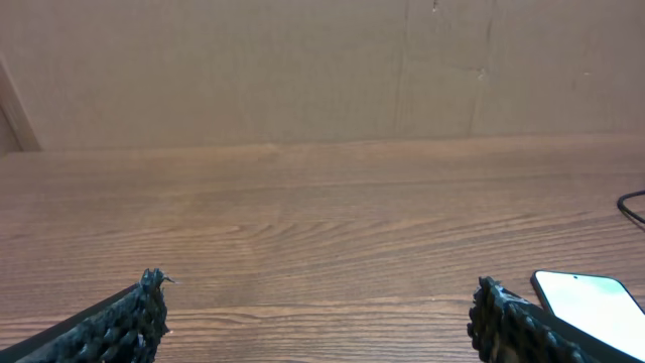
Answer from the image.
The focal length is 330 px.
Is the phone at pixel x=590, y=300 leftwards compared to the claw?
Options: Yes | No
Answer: No
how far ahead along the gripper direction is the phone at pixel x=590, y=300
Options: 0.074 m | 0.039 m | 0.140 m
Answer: 0.140 m
